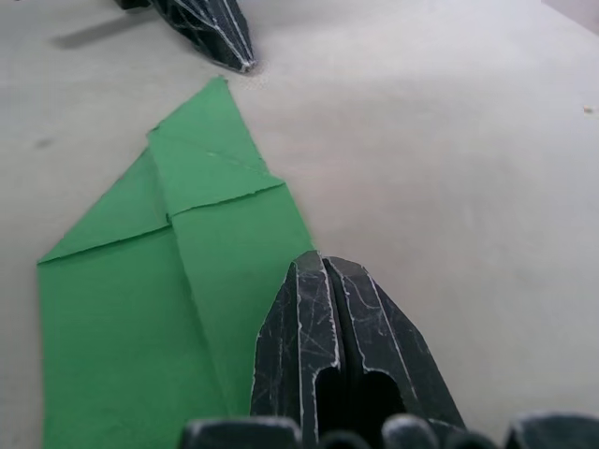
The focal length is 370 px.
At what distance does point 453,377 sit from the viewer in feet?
0.267

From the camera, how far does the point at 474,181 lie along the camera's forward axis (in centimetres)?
11.8

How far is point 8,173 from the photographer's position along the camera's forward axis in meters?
0.114

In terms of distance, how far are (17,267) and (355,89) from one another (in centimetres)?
12.7

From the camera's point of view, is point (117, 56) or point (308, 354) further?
point (117, 56)

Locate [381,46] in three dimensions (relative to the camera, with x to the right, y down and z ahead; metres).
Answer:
(0.038, -0.081, 0.169)

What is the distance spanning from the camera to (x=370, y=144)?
12.6cm

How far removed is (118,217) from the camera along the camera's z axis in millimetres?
107

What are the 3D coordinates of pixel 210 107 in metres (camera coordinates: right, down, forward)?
(-0.034, -0.043, 0.136)

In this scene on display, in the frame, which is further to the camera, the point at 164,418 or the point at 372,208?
the point at 372,208

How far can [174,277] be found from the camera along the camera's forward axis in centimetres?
9.8

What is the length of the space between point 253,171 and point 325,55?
0.077m

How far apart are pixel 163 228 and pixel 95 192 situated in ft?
0.087

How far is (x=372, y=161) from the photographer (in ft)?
0.399

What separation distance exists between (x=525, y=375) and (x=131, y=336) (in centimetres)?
9.3

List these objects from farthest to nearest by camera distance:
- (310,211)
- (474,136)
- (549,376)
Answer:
(474,136) > (310,211) > (549,376)

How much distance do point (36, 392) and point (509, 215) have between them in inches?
5.13

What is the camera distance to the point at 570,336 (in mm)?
89

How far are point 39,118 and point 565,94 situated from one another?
0.675ft

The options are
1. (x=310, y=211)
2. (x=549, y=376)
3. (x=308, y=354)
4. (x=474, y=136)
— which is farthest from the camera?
(x=474, y=136)

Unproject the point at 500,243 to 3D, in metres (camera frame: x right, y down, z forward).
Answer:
(0.057, 0.006, 0.104)

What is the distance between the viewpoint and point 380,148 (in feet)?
0.411

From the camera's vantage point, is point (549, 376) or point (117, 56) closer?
point (549, 376)
